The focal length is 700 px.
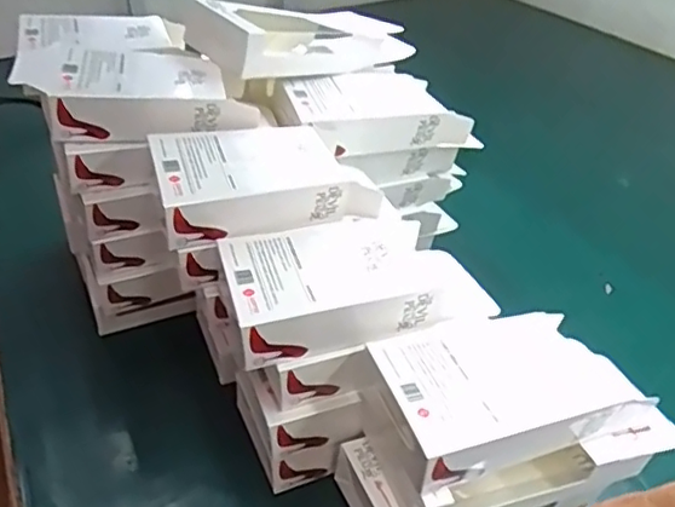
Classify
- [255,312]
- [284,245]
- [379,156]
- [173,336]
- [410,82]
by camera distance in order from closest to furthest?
[255,312] < [284,245] < [379,156] < [410,82] < [173,336]

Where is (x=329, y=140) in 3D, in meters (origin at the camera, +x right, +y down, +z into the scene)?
(-0.007, -0.096, 0.600)

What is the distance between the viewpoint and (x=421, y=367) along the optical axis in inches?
17.63

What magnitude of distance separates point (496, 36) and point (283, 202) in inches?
44.54

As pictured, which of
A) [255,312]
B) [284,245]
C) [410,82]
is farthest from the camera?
[410,82]

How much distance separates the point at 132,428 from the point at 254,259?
1.542 ft

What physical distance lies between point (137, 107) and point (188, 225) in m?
0.12

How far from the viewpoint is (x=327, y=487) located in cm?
51.4

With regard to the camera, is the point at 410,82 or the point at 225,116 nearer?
the point at 225,116

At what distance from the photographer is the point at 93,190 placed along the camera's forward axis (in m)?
0.56

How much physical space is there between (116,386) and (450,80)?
3.286 ft

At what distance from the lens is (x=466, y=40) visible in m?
1.49

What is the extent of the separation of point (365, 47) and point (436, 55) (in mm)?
833

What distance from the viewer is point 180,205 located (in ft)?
1.57

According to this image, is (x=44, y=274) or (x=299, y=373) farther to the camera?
(x=44, y=274)

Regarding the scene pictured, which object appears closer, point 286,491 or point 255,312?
point 255,312

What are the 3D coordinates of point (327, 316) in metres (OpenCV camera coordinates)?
(-0.007, 0.041, 0.451)

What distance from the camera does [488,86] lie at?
4.782 ft

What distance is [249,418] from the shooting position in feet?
1.85

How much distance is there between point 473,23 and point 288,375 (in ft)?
3.94

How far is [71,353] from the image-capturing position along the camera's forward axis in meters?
0.81

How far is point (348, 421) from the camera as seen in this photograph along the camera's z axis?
0.50 metres

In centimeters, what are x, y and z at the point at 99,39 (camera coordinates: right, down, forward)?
(-22.3, -20.1, 64.8)
